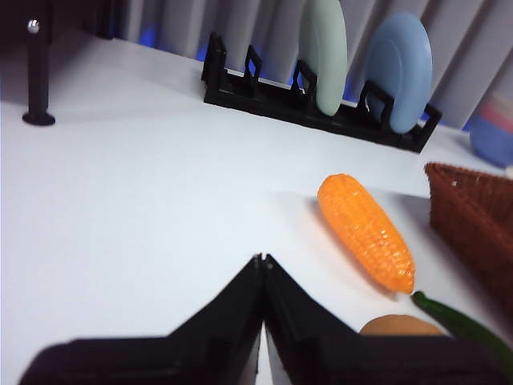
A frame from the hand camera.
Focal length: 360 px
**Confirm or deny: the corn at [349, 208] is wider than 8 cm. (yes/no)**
No.

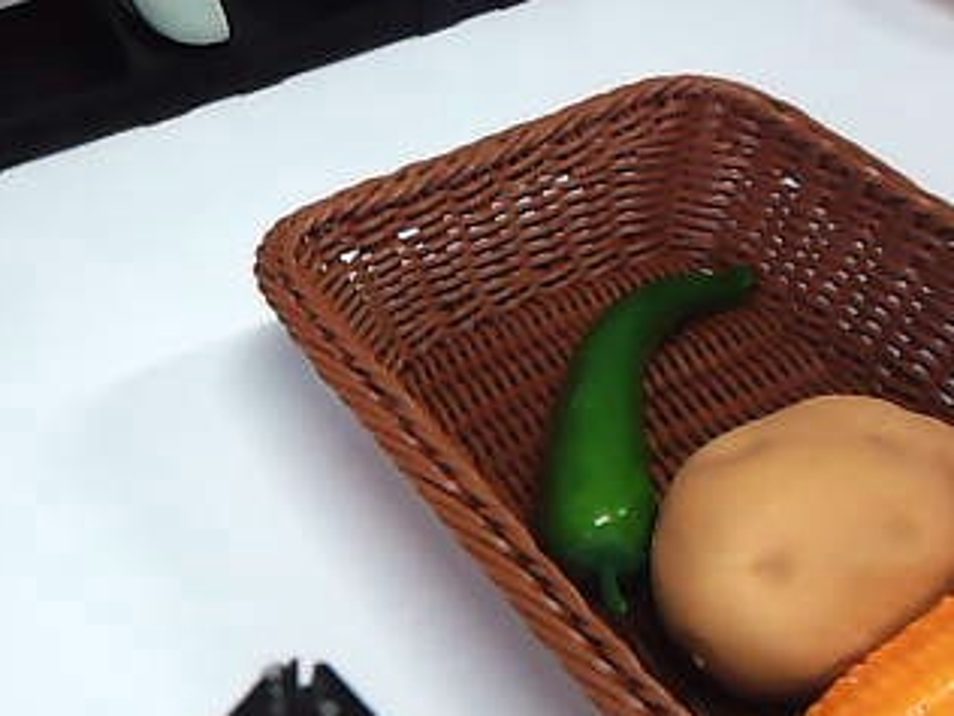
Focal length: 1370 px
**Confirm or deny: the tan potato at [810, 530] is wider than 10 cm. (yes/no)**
No.

